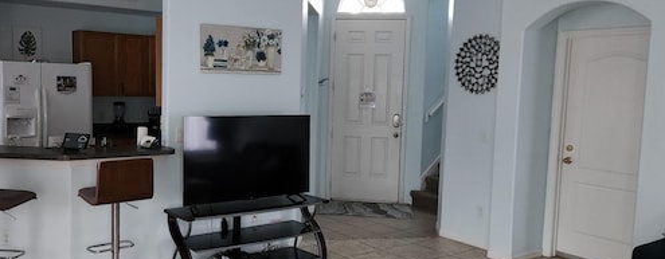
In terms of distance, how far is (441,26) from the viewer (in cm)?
703

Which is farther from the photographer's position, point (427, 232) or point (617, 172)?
point (427, 232)

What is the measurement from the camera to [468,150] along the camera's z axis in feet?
17.7

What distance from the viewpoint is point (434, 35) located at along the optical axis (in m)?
6.99

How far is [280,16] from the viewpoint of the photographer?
4700 millimetres

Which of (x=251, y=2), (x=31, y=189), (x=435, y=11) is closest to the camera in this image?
(x=31, y=189)

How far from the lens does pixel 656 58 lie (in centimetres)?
395

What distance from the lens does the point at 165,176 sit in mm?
4211

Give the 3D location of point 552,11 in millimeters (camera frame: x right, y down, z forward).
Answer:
(1753, -943, 4606)

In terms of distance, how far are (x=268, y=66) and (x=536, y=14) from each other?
2225 mm

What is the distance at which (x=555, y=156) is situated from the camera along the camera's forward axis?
5.11m

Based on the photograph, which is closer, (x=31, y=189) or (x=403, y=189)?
(x=31, y=189)

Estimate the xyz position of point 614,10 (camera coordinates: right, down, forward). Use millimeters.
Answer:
(2216, -941, 4575)

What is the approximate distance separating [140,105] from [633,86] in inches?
224

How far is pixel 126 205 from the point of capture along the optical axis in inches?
161

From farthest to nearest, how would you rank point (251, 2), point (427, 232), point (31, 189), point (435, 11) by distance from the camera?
point (435, 11) → point (427, 232) → point (251, 2) → point (31, 189)

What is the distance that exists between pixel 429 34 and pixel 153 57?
347 cm

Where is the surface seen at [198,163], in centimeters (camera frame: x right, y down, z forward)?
(-97, 24, 399)

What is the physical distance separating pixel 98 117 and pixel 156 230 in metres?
3.39

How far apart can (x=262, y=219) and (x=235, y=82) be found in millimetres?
1197

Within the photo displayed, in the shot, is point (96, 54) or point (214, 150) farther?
point (96, 54)

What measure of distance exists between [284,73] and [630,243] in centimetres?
310

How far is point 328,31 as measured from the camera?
7038 mm
